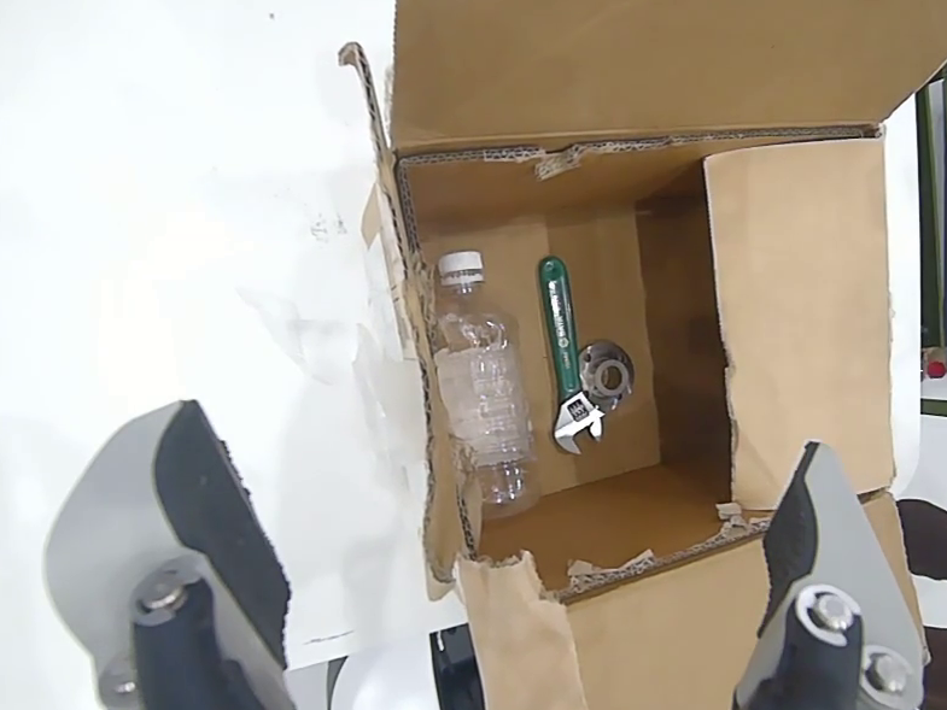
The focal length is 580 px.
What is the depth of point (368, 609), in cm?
44.3
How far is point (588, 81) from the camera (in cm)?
24.9
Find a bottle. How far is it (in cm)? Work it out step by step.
Position in the image: (477, 368)
Opposite edges: (458, 252), (505, 514)
Apparent span = √((505 − 458)² + (514 − 252)²) = 266 px
Physical span ≈ 18.9 cm
Depth = focal length × physical span ÷ apparent span = 580 × 18.9 ÷ 266 = 41.2 cm
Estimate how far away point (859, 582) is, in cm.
9.2
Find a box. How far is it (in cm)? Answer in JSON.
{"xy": [654, 68], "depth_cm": 25.1}
